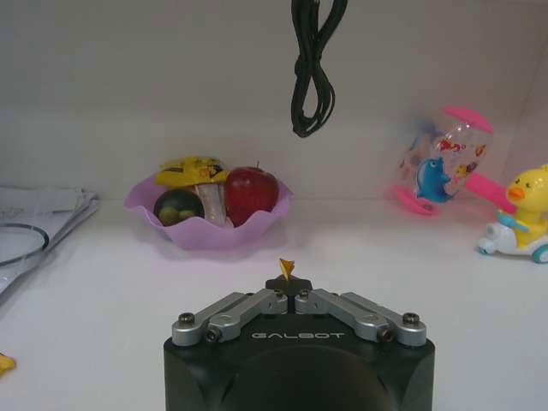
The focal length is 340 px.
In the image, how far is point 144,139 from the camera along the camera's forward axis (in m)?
0.516

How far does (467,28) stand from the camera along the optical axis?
513mm

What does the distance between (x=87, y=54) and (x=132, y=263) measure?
0.302 meters

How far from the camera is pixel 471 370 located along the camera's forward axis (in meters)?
0.271

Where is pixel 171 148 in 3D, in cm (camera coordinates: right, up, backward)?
(-15.4, 9.4, -52.7)

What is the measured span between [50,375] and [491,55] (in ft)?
2.291

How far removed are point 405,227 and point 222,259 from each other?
282 millimetres

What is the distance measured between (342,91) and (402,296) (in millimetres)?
329

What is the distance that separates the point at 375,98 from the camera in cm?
53.8

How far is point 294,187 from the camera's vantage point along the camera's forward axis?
1.908ft

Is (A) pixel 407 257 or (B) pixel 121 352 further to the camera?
(A) pixel 407 257

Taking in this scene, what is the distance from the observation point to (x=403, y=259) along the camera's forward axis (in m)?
0.421

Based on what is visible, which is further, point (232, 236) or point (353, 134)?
point (353, 134)

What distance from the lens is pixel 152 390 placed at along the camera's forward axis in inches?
9.43

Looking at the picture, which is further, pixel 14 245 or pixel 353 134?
pixel 353 134

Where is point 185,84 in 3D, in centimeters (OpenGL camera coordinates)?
(-12.4, 18.2, -49.2)

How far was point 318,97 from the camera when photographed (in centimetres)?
31.2
